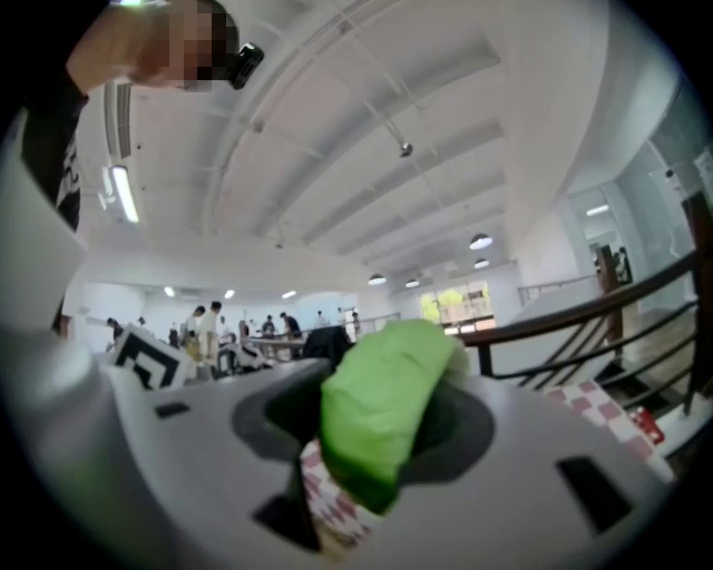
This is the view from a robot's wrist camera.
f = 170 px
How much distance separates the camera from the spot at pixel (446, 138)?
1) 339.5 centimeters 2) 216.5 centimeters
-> 2
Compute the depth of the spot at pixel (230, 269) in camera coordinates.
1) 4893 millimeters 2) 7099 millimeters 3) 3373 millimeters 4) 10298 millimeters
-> 3
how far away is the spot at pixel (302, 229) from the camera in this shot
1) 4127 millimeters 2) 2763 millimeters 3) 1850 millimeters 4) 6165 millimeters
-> 1
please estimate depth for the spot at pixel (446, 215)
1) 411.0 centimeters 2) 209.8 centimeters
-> 1
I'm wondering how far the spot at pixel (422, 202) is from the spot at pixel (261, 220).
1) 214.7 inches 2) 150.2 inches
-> 2
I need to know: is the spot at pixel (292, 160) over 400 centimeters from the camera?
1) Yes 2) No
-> 2
